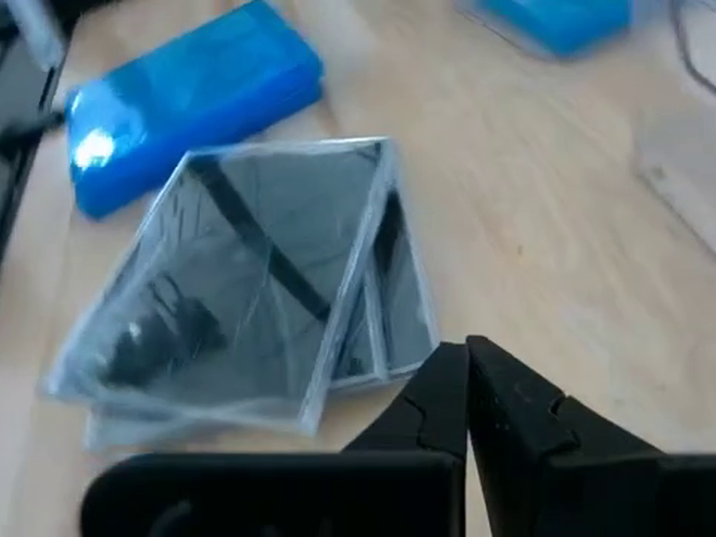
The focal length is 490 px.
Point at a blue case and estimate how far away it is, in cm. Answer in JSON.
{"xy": [228, 79], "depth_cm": 32.0}
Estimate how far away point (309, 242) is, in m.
0.237
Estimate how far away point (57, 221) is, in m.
0.314
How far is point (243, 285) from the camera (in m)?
0.231
